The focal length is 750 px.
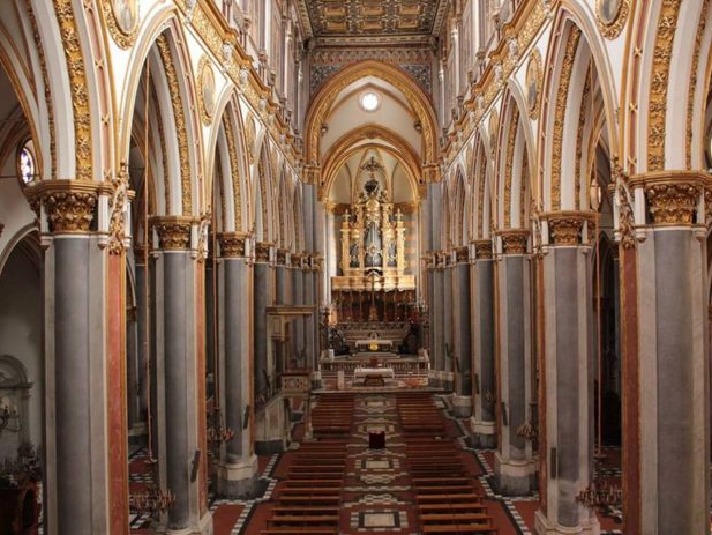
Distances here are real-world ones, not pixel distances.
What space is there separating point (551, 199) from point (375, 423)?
49.2ft

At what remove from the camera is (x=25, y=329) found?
64.3 ft

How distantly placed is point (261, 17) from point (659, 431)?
648 inches

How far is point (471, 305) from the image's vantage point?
84.0ft

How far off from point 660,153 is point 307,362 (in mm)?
24183

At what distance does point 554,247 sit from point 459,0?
15245 mm

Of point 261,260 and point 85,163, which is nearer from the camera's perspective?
point 85,163

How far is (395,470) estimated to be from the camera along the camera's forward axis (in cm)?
1968

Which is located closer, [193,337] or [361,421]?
[193,337]

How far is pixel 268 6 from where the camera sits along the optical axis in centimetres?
2200

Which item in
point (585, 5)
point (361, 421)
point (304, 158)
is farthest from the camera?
point (304, 158)

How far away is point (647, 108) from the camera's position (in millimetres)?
8569

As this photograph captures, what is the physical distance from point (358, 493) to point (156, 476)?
6265 mm

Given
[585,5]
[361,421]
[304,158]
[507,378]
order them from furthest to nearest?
1. [304,158]
2. [361,421]
3. [507,378]
4. [585,5]

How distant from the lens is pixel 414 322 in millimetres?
43281

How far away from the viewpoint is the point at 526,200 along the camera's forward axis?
55.0ft

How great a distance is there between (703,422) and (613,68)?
444 centimetres

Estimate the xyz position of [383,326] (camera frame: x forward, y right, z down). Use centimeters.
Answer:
(4442, 164, 348)

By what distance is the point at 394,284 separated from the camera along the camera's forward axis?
46.3 meters

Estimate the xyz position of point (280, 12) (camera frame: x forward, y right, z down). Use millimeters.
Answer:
(25433, -2535, -8624)

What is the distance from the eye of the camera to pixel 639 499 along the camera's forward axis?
352 inches

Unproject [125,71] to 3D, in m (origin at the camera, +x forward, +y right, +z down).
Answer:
(9.71, -2.97, -2.53)

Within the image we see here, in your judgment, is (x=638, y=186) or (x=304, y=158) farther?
(x=304, y=158)
